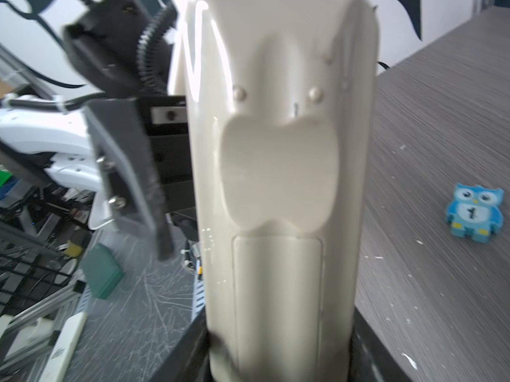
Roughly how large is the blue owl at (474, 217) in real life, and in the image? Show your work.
True size ≈ 6.8 cm
Edge pixels: (471, 237), (479, 185)
Size in the image = √((479 - 471)² + (237 - 185)²) = 53 px
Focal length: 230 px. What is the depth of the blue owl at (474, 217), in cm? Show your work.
Distance = focal length · true size / size in the image = 230 · 6.8 / 53 = 29.5 cm
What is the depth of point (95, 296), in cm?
53.4
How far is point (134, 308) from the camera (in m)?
0.481
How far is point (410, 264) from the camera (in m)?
0.302
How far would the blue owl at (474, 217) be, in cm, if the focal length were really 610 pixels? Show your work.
Distance = focal length · true size / size in the image = 610 · 6.8 / 53 = 78.3 cm
